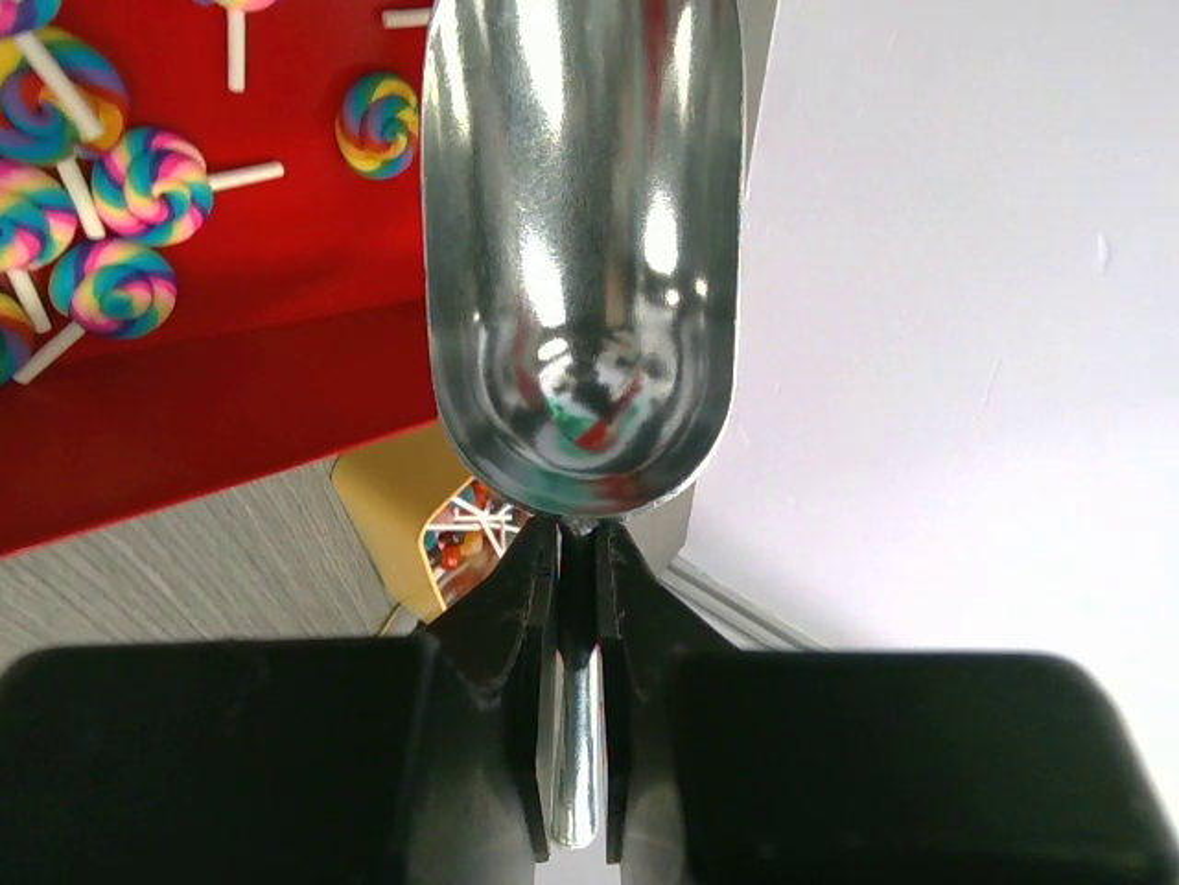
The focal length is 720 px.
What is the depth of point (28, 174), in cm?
14.9
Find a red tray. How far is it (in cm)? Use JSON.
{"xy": [288, 360], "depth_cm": 21.0}
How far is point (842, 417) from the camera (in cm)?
56.8
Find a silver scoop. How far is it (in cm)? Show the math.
Location: (583, 120)
Edges: (428, 263), (737, 263)
Apparent size = 737 - 428 = 309 px
Actual size ~ 5.9 cm
Distance = focal length * actual size / apparent size = 720 * 5.9 / 309 = 13.7 cm
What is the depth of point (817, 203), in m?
0.47
